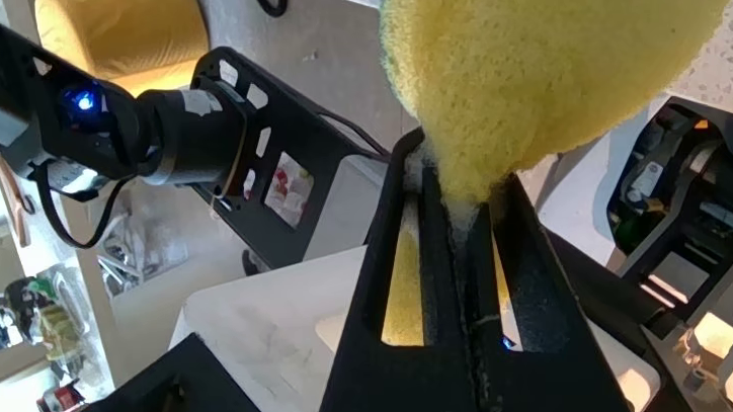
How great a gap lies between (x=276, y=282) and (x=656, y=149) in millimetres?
843

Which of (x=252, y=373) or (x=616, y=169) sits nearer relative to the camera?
(x=252, y=373)

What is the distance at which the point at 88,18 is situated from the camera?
6.963 feet

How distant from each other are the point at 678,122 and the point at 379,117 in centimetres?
98.8

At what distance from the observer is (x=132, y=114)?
0.536 metres

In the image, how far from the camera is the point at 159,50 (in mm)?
2293

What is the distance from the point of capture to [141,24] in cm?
224.2

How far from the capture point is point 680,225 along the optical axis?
3.124ft

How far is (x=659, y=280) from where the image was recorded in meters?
0.969

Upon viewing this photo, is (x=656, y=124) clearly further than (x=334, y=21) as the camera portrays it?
No

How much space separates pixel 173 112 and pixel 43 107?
0.112m

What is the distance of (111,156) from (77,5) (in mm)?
1851

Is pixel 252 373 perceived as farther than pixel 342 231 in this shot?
No

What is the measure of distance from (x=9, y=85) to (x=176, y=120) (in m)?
0.136

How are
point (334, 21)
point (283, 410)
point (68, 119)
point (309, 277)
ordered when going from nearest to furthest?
point (283, 410)
point (309, 277)
point (68, 119)
point (334, 21)

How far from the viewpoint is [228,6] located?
2258 millimetres

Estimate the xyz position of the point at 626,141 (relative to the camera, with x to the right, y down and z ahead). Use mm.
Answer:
(412, -103, 1016)

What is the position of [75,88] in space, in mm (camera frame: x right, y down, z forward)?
(-224, -91, 505)

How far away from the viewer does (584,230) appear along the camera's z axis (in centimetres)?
113.5

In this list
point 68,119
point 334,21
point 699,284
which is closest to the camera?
point 68,119

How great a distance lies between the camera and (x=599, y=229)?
3.628 feet

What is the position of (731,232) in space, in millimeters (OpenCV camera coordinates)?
(528, 38, 924)

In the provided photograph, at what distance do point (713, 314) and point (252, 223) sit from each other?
85.0cm
